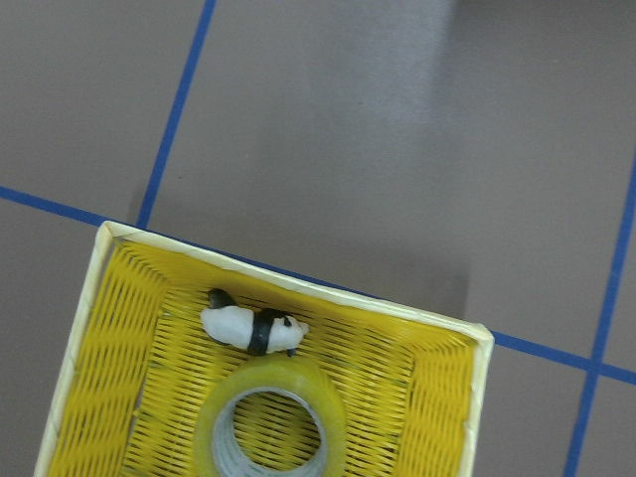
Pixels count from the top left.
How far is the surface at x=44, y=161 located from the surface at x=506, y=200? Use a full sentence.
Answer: The vector from the surface at x=44, y=161 to the surface at x=506, y=200 has a length of 41.9 centimeters.
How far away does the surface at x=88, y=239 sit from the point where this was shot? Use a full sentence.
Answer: Seen from the camera, the surface at x=88, y=239 lies at a depth of 41.0 centimeters.
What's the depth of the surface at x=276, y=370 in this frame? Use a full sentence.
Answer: The depth of the surface at x=276, y=370 is 33.7 centimeters.
